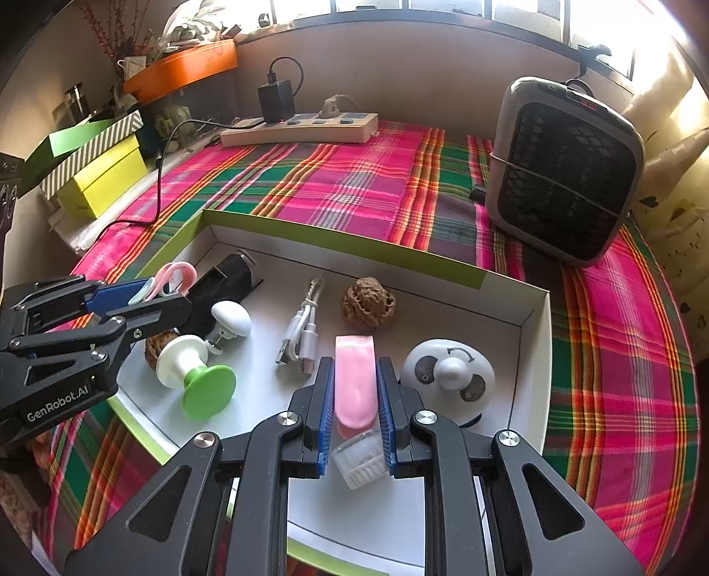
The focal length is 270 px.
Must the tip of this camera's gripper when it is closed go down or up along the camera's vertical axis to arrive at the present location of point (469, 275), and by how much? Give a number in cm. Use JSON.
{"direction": "up", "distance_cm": 4.8}

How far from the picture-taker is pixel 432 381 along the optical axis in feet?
0.372

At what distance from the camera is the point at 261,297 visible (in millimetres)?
168

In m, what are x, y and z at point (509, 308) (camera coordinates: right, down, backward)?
(0.088, 0.006, -0.135)

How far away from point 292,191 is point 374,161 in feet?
0.335

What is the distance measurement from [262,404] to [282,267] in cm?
9.3

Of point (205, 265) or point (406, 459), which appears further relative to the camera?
point (205, 265)

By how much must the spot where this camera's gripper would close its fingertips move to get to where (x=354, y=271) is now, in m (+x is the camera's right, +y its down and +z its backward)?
(0.000, -0.052, -0.038)

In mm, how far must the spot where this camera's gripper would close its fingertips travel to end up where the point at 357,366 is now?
21

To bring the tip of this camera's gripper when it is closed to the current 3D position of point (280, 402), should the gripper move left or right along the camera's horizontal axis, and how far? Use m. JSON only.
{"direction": "left", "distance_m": 0.037}

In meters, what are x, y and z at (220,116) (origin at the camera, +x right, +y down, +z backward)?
(-0.298, -0.409, -0.464)

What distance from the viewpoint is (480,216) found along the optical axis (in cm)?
21.0

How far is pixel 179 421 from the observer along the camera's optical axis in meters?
0.119

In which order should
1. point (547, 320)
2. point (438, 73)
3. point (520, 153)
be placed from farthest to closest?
point (438, 73), point (520, 153), point (547, 320)

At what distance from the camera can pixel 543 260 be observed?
17.8 cm

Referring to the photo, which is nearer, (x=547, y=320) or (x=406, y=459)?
(x=406, y=459)

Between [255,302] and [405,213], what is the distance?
0.138m

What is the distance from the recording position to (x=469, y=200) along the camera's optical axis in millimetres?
229

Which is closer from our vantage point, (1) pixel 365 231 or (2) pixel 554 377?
(2) pixel 554 377

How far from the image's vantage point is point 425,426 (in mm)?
74

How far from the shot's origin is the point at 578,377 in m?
0.121

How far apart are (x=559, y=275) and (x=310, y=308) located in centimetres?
18.8

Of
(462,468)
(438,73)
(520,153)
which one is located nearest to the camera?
(462,468)

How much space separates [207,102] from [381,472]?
0.667 m

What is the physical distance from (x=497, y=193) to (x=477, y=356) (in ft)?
0.427

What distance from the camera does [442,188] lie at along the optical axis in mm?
242

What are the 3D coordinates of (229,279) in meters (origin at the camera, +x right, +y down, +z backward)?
(-0.075, -0.011, -0.154)
